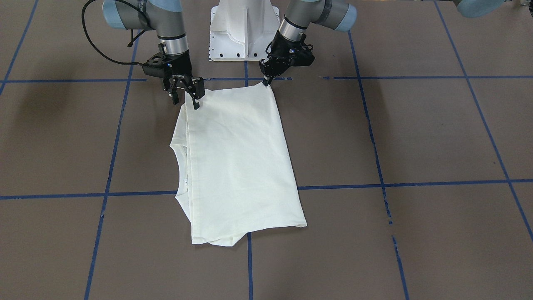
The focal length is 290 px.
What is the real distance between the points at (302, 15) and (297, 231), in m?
0.581
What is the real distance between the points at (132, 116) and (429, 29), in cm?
115.8
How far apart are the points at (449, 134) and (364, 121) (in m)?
0.280
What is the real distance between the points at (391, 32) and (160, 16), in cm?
86.9
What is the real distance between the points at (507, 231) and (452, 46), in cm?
70.6
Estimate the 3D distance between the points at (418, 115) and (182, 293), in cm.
89.9
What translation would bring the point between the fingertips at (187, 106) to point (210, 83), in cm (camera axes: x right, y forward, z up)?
6.2, 6.3, 9.0
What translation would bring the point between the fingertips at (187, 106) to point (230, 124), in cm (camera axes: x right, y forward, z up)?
13.8, -0.8, -5.8
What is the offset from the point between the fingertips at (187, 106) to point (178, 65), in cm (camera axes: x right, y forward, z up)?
1.1, -12.5, 9.3
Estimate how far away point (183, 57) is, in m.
0.796
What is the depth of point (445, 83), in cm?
102.6
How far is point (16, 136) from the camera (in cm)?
87.2
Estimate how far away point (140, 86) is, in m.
0.965
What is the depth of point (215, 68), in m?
1.013
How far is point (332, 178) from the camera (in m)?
0.860
